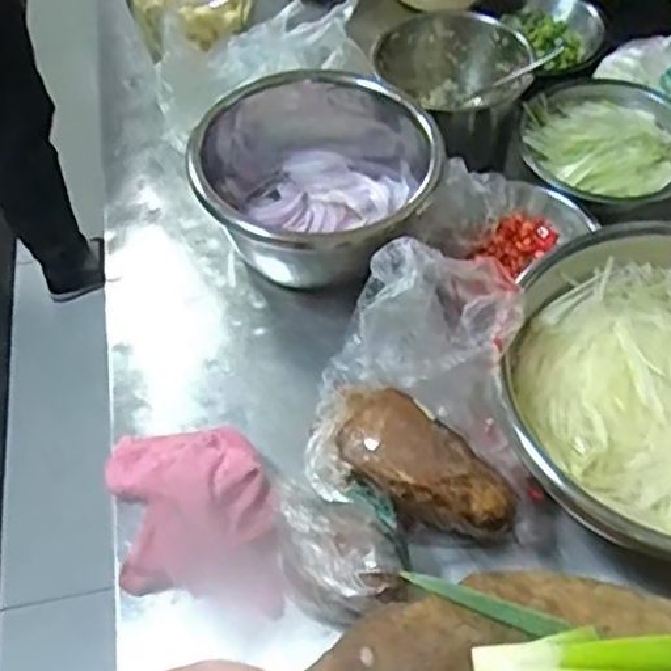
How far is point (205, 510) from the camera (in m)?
0.564
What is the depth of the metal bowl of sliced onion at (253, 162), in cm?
72.9
